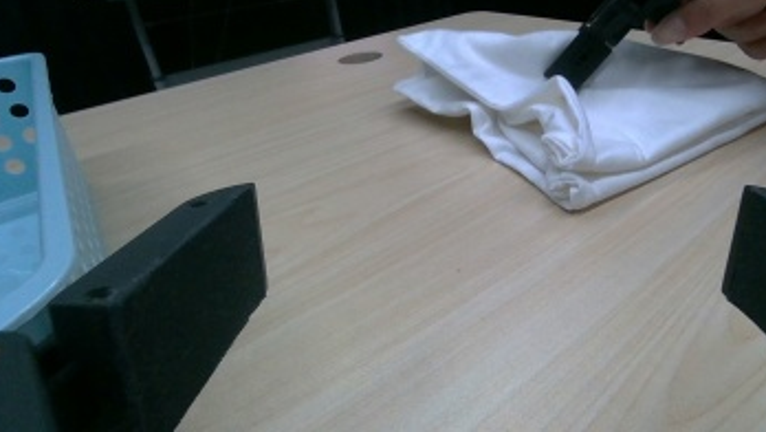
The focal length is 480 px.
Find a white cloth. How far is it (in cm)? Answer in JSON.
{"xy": [665, 102], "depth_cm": 28.8}
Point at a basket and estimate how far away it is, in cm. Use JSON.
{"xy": [45, 250], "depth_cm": 9.8}
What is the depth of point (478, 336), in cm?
17.4
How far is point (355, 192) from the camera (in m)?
0.27
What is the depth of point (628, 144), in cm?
24.8
